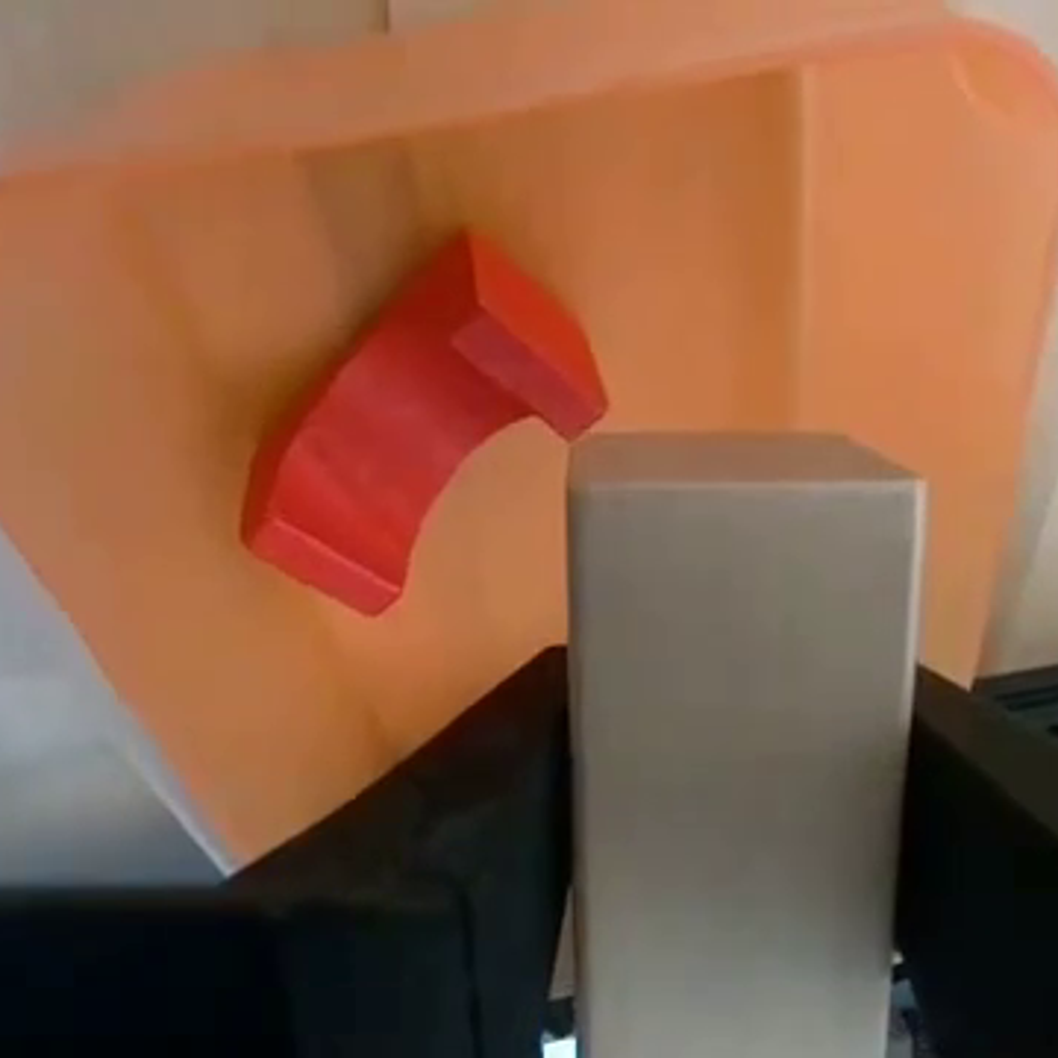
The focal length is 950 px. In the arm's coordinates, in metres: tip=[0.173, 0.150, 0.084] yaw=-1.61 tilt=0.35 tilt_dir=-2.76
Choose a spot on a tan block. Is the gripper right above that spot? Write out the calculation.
Tan block: at (745, 589)
Where the gripper would land: (729, 691)
Error right in the picture ≈ -0.003 m
Error up in the picture ≈ 0.029 m
Picture right, in the arm's axes = (cos(yaw), sin(yaw)) = (cos(-1.61), sin(-1.61)) = (-0.039, -0.999)
Picture up, in the arm's axes = (-sin(yaw), cos(yaw)) = (0.999, -0.039)
Move = error right × picture right + error up × picture up = -0.003 × (-0.039, -0.999) + 0.029 × (0.999, -0.039) = (0.029, 0.002) m
Goal = tip + move = (0.173, 0.150) + (0.029, 0.002) = (0.202, 0.152) m
Distance to move = √(0.029² + 0.002²) = 0.029 m
Lined up (within 0.02 m)? 0.029 ≥ 0.02, so no
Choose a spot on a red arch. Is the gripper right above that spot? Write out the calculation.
Red arch: at (418, 412)
Where the gripper would land: (729, 691)
Error right in the picture ≈ -0.039 m
Error up in the picture ≈ -0.007 m, ignoring height (the point only appears above the landing spot because of the viewpoint)
Picture right, in the arm's axes = (cos(yaw), sin(yaw)) = (cos(-1.61), sin(-1.61)) = (-0.039, -0.999)
Picture up, in the arm's axes = (-sin(yaw), cos(yaw)) = (0.999, -0.039)
Move = error right × picture right + error up × picture up = -0.039 × (-0.039, -0.999) + (-0.007) × (0.999, -0.039) = (-0.005, 0.039) m
Goal = tip + move = (0.173, 0.150) + (-0.005, 0.039) = (0.168, 0.189) m
Distance to move = √((-0.005)² + 0.039²) = 0.039 m
Lined up (within 0.02 m)? 0.039 ≥ 0.02, so no
